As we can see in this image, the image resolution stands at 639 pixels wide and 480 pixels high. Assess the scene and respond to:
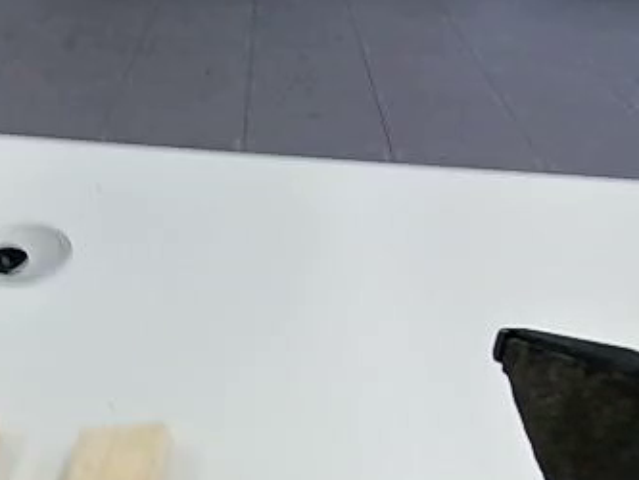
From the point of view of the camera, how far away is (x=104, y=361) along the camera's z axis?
0.258 m

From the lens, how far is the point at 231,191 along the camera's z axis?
0.386 metres

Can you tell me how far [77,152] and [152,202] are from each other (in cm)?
8.1

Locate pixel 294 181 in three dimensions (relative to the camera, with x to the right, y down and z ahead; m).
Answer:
(-0.018, -0.039, 0.403)

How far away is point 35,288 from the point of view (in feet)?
0.957

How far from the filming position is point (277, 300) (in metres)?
0.311

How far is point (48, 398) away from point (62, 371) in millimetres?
17

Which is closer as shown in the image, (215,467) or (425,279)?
(215,467)

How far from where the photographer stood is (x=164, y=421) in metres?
0.238

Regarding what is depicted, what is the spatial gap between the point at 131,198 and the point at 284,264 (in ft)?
0.368

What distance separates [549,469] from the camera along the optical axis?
9.1 centimetres

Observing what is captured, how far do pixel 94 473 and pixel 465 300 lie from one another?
21.6 centimetres

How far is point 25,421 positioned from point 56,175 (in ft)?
0.661

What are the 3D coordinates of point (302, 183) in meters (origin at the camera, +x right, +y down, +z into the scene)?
(-0.012, -0.037, 0.402)

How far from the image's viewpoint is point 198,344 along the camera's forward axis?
0.911 feet

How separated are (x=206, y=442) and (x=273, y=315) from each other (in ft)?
0.281

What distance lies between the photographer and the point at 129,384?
0.821 feet

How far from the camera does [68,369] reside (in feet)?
0.825

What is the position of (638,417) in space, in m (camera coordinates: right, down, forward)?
(0.037, 0.021, 0.074)
